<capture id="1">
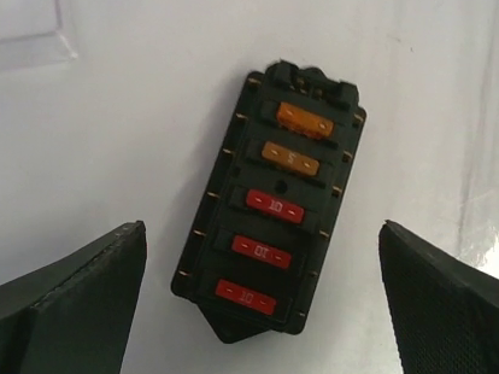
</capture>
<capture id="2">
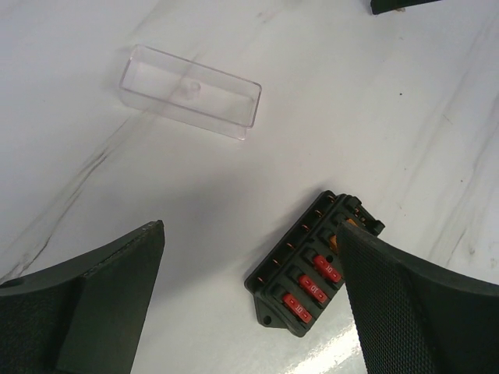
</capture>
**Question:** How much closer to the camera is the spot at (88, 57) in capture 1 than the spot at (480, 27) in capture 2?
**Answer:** 133 millimetres

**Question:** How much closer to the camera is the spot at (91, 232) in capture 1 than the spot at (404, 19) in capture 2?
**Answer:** 119 millimetres

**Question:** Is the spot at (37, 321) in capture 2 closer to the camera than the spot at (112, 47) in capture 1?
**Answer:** yes

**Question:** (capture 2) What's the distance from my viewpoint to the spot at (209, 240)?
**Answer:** 206 millimetres

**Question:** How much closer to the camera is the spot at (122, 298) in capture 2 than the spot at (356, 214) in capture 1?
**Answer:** 89 millimetres

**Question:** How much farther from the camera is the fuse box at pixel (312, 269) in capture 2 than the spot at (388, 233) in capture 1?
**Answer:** 53 millimetres

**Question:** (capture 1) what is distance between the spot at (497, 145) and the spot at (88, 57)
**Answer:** 177 millimetres

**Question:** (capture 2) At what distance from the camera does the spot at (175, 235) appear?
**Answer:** 202 millimetres

